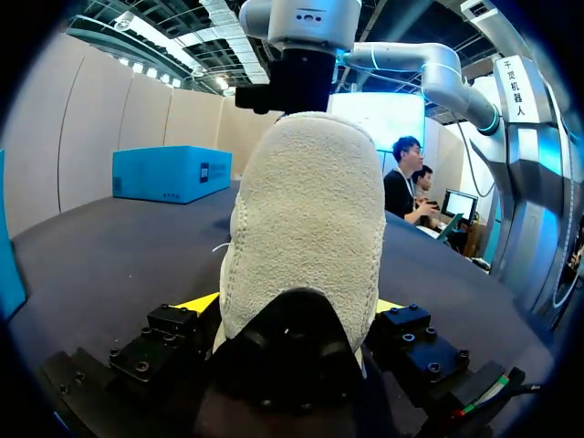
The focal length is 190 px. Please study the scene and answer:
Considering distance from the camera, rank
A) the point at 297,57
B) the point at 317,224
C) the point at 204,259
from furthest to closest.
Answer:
1. the point at 204,259
2. the point at 297,57
3. the point at 317,224

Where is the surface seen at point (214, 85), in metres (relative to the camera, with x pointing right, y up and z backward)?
(-2.209, 4.065, -4.285)

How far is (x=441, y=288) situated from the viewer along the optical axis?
181 mm

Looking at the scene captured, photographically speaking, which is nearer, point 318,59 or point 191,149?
point 318,59

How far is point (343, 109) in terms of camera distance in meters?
1.818

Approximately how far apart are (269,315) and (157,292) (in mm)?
131

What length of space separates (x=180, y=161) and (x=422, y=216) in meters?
1.632

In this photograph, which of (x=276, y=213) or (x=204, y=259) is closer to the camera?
(x=276, y=213)

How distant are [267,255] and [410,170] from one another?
57.21 inches

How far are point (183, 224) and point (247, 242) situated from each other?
10.90 inches

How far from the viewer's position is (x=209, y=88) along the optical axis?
4289 mm

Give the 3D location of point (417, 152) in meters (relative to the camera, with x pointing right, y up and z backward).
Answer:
(0.890, 0.495, -1.070)

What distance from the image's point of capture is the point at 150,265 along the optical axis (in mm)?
160

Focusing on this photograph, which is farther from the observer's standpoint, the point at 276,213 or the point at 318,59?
the point at 318,59

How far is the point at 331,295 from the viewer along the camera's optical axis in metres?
0.061

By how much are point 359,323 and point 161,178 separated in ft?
1.636

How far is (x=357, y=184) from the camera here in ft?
0.221

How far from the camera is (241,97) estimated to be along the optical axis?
7.12 inches

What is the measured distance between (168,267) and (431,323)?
10.36 inches

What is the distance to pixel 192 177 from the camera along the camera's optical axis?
426 mm

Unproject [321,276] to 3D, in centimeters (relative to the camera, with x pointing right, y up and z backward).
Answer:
(1.1, -1.8, -6.2)

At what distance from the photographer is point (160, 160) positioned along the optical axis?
377 mm

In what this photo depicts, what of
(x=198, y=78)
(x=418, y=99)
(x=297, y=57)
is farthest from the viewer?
(x=198, y=78)
